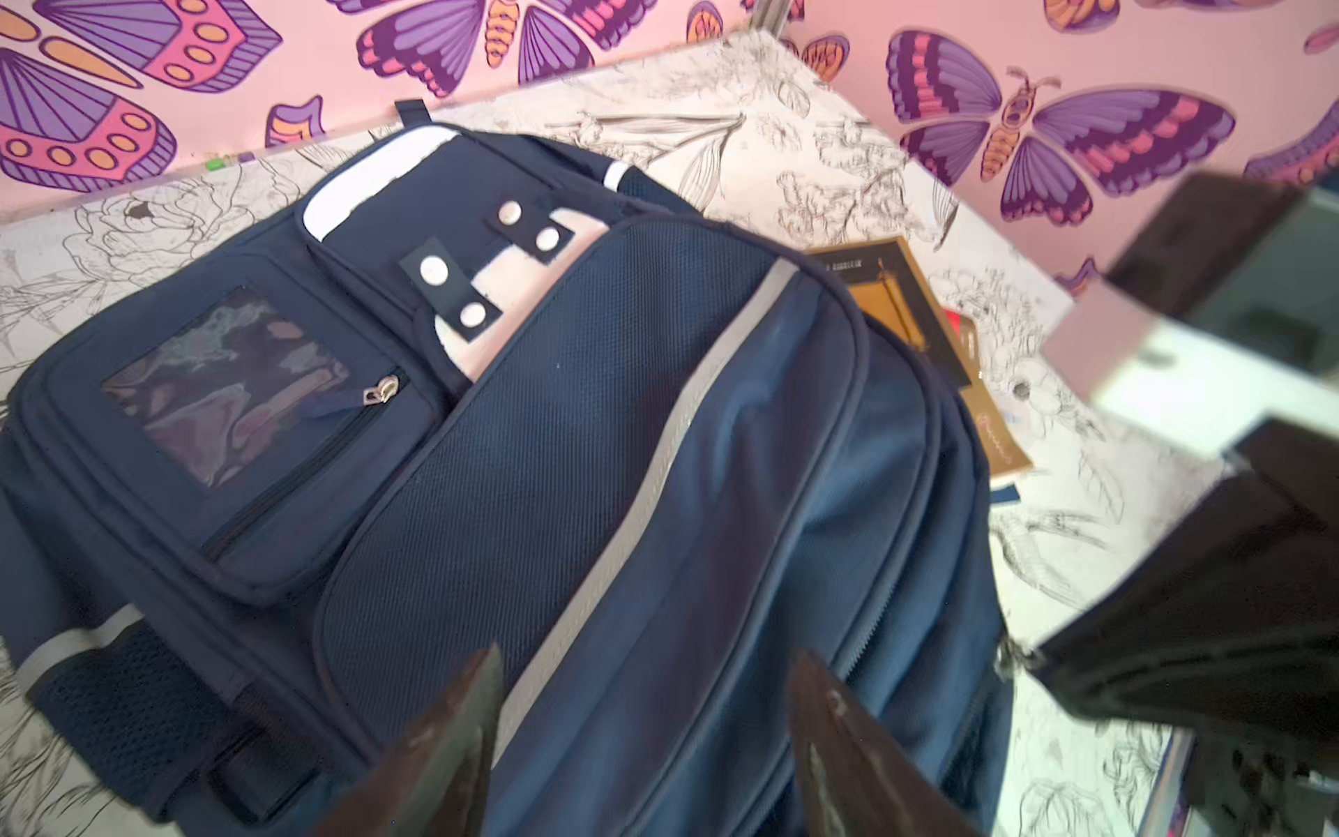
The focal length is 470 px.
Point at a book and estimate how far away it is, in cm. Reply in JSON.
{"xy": [881, 274], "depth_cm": 38.6}
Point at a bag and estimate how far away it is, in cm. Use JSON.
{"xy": [499, 405], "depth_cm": 23.2}
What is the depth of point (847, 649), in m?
0.147
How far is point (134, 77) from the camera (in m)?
0.321
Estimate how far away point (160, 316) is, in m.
0.243
